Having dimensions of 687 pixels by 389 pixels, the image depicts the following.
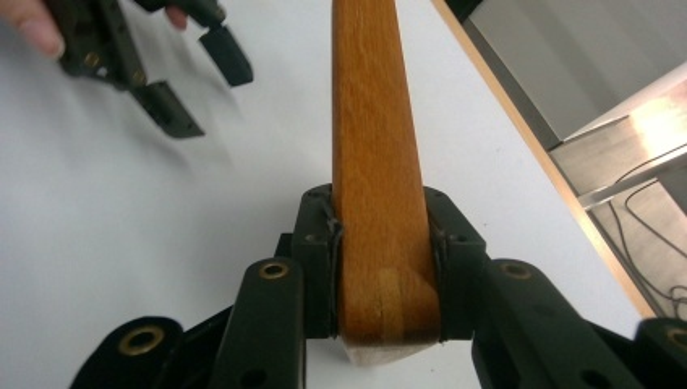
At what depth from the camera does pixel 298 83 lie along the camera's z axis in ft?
1.008

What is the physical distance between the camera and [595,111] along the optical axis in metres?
1.487

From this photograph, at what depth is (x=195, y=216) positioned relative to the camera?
0.735 feet

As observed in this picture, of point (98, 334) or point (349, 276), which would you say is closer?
point (349, 276)

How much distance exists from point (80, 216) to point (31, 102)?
0.266 ft

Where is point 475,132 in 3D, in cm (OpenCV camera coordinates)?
(14.3, -6.7, 37.8)

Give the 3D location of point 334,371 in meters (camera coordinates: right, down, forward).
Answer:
(-0.005, 0.109, 0.214)

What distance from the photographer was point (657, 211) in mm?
1853

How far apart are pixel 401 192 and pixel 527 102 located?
6.124 ft

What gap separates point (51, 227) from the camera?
0.190m

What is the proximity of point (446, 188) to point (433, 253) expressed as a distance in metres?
0.251

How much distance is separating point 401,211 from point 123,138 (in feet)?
0.698

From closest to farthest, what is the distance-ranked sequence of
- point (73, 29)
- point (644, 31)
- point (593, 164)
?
point (73, 29) < point (644, 31) < point (593, 164)

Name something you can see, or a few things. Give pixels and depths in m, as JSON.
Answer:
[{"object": "board", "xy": [368, 122], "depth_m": 0.103}]

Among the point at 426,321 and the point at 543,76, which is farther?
the point at 543,76

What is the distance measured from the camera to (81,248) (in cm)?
19.2

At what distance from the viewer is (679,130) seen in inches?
96.30

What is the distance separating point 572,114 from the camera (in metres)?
1.562
